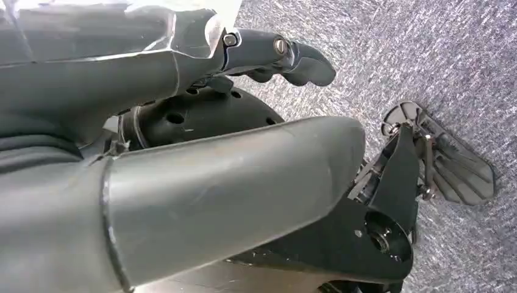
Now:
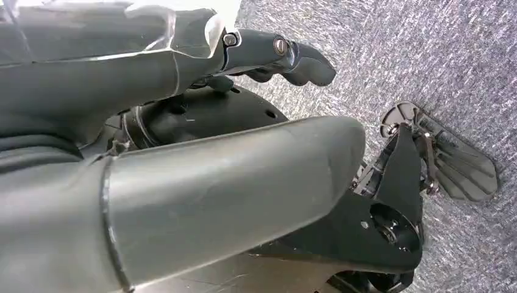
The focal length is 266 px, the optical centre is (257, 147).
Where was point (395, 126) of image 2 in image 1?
[396, 125]
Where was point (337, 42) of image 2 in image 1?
[344, 34]
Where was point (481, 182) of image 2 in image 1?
[477, 186]
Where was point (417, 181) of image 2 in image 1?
[414, 186]
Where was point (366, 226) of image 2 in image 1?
[359, 235]
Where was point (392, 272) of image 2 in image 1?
[382, 282]
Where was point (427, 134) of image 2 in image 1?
[427, 136]
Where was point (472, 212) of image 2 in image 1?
[465, 215]
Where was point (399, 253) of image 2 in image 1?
[390, 262]
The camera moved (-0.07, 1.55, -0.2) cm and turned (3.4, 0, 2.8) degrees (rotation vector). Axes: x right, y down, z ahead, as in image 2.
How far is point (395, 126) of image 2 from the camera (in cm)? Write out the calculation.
Same point in image 1: (396, 125)
Lens distortion: small
Corrected for the turn = (396, 125) rotated by (-3.4, 0, -2.8) degrees = (395, 134)
Disparity in y = 134 - 126 = 8 px, too small to triangulate
Estimated depth: about 47.5 cm
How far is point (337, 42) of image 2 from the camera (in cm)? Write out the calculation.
Same point in image 1: (344, 34)
Lens distortion: small
Corrected for the turn = (344, 34) rotated by (-3.4, 0, -2.8) degrees = (337, 48)
Disparity in y = 48 - 42 = 6 px, too small to triangulate
Estimated depth: about 62.4 cm
